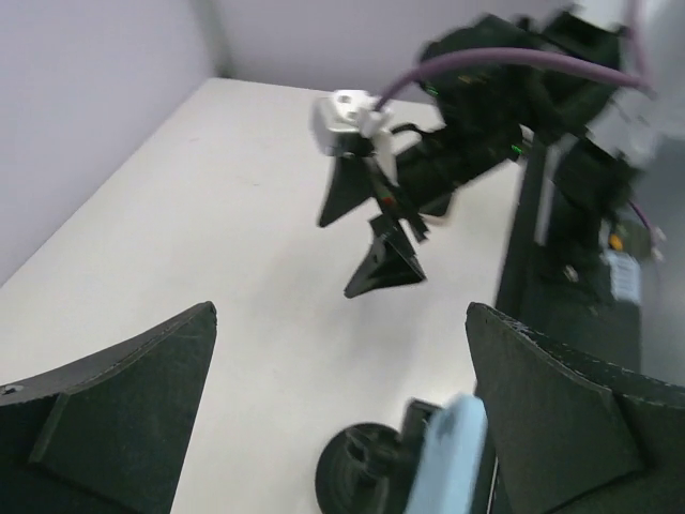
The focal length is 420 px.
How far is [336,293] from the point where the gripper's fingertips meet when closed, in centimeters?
41.4

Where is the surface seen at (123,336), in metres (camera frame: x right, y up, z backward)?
(-0.295, -0.097, -0.555)

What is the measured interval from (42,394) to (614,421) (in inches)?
3.71

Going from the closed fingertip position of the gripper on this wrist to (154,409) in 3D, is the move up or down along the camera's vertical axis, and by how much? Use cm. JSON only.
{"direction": "down", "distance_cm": 1.8}

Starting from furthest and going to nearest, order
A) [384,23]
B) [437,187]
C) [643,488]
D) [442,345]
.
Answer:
[384,23] → [442,345] → [437,187] → [643,488]

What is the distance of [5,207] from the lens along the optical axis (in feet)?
2.00

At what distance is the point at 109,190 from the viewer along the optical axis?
2.402 feet

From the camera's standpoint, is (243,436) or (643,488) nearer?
(643,488)

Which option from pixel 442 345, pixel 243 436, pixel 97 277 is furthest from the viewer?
pixel 97 277

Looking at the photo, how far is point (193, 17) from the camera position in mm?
839

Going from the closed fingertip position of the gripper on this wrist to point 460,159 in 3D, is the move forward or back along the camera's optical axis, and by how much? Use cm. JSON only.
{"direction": "forward", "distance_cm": 19.6}

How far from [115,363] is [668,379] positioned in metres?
0.55

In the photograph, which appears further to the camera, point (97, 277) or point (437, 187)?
point (97, 277)

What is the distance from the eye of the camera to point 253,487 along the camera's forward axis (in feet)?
1.42

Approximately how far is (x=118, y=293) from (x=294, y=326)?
269 mm

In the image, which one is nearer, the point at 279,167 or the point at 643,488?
the point at 643,488

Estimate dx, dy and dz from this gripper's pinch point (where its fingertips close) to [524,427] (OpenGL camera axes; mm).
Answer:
(45, -23, 49)

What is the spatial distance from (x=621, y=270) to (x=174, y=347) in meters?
0.58

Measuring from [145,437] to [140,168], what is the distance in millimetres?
769

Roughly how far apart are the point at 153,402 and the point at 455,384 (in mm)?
426

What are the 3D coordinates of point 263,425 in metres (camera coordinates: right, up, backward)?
(-0.091, -0.181, -0.469)

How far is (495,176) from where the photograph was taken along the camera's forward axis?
0.66m

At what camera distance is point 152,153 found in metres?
0.78

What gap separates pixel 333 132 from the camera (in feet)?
1.01

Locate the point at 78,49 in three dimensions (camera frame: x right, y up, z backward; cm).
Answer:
(-41.5, 33.3, -64.7)

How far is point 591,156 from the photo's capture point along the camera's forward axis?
468mm

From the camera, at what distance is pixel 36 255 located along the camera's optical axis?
0.66m
